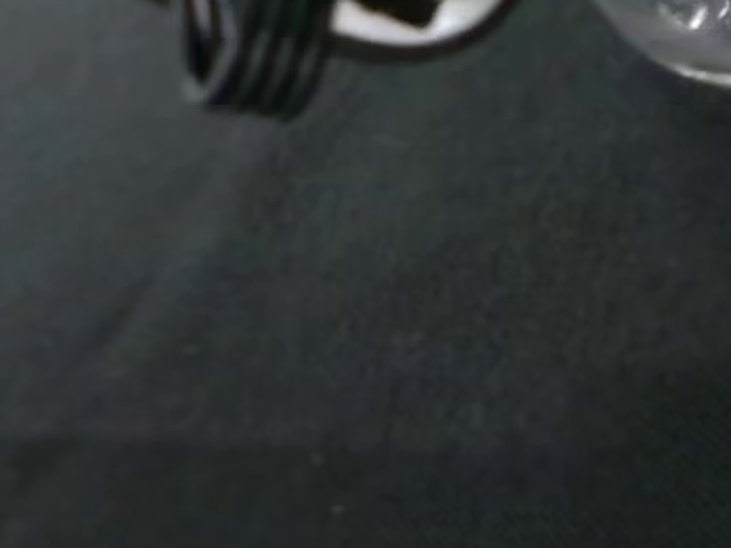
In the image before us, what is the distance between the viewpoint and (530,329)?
0.14 m

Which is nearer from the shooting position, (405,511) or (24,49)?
(405,511)

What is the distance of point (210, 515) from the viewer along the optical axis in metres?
0.15

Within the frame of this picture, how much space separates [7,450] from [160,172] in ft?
0.16

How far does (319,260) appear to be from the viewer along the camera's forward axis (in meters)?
0.17

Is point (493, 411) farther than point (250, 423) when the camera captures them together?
No

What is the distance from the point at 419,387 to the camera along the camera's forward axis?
0.14 metres

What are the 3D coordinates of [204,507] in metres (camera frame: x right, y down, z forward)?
(-0.019, 0.027, 0.153)

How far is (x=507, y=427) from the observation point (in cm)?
13.0

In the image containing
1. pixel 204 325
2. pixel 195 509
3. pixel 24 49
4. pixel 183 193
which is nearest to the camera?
pixel 195 509

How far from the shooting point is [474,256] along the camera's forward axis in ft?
0.48

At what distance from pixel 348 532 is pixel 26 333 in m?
0.09

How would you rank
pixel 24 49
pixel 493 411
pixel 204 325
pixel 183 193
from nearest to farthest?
1. pixel 493 411
2. pixel 204 325
3. pixel 183 193
4. pixel 24 49

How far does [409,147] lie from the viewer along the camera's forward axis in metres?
0.17

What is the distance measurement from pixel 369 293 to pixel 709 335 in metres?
0.05

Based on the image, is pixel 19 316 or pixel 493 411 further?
pixel 19 316

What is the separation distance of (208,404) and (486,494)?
49 mm

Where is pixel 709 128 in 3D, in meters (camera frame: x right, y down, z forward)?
(0.036, -0.015, 0.135)

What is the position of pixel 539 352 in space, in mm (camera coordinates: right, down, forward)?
(18, 8, 132)

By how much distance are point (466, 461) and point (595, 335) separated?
0.02 metres

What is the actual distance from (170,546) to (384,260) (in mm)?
42

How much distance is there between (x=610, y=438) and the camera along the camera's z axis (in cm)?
12.1

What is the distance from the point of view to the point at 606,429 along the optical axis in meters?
0.12
